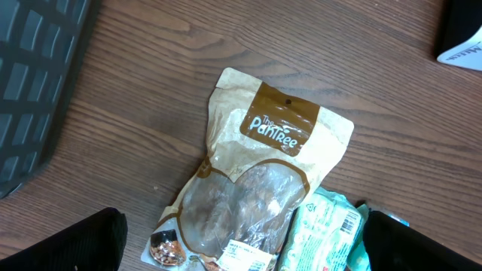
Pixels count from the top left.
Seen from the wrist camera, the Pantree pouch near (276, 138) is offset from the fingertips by 3.6 cm right.
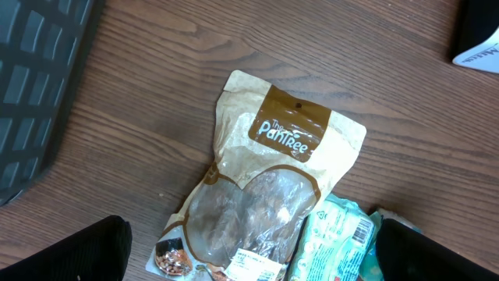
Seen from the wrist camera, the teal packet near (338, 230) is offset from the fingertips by 9.5 cm right.
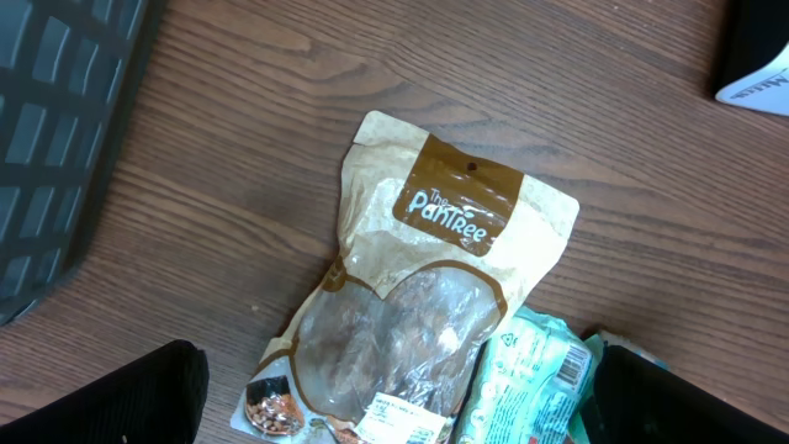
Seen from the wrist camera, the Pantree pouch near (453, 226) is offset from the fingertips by 3.6 cm right.
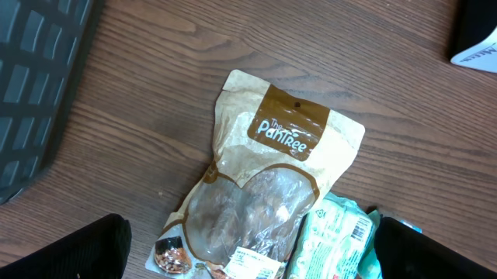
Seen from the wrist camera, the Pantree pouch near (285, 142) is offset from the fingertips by 3.6 cm right.
